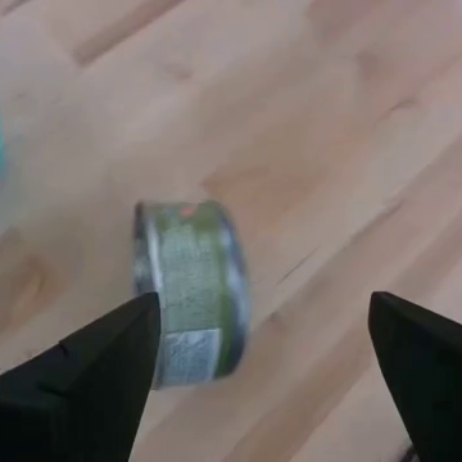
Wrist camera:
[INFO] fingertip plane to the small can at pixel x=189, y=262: 5.1 cm
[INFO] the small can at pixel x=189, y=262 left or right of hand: Left
